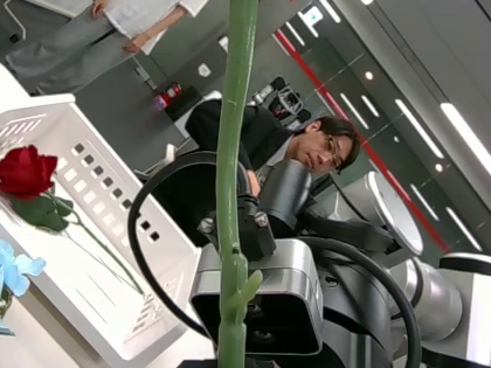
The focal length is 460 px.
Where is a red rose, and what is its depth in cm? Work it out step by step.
Pixel: (20, 172)
Endpoints: (1, 161), (51, 186)
Span in the image = sqrt((51 - 1)**2 + (186 - 161)**2) = 56 px
Actual span ~ 7.5 cm
Depth = focal length * actual span / span in the image = 460 * 7.5 / 56 = 61.6 cm
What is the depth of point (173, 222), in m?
0.81
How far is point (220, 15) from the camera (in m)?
5.59
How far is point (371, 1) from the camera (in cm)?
517.3
